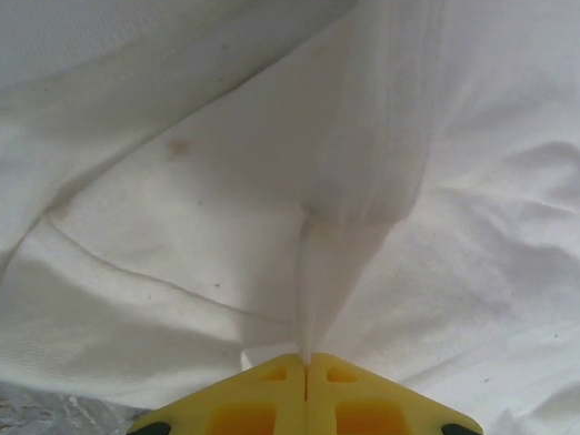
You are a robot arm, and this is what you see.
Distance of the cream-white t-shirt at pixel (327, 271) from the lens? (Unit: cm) 14.1 centimeters
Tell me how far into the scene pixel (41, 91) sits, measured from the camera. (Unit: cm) 10.0 centimeters
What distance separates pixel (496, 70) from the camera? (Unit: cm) 12.3 centimeters
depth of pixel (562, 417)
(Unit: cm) 20.6 centimeters
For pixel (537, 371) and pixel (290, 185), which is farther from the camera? Pixel (537, 371)
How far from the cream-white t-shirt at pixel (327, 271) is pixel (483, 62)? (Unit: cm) 7.7 centimeters
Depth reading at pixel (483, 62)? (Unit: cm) 12.1 centimeters
